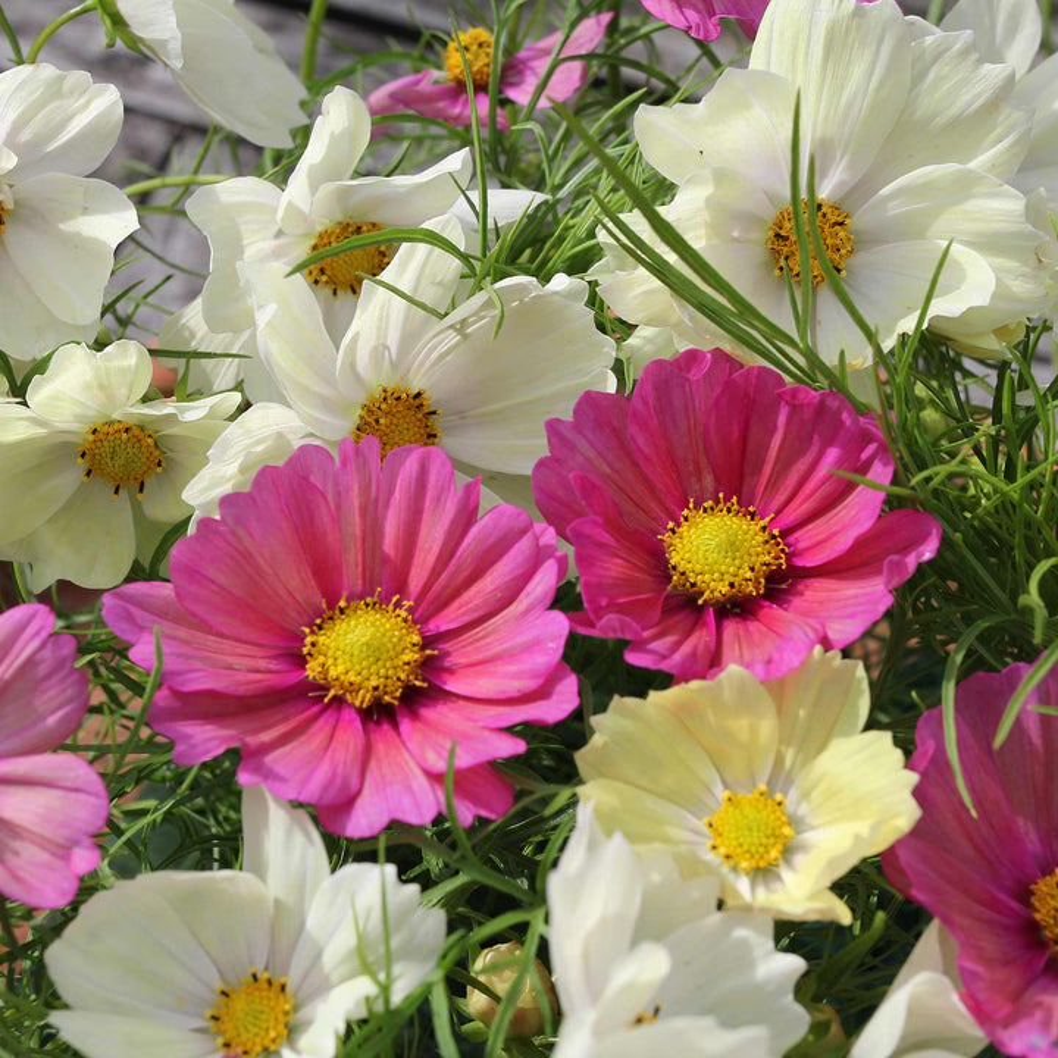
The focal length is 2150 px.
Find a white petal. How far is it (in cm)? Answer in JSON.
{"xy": [282, 864], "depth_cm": 28.3}
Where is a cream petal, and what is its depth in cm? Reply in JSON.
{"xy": [512, 369], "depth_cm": 33.4}
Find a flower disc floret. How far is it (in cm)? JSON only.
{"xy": [366, 651], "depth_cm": 30.0}
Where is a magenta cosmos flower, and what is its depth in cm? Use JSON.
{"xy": [359, 637], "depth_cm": 30.2}
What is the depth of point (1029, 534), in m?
0.328
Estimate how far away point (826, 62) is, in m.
0.325
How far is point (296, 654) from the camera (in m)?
0.305
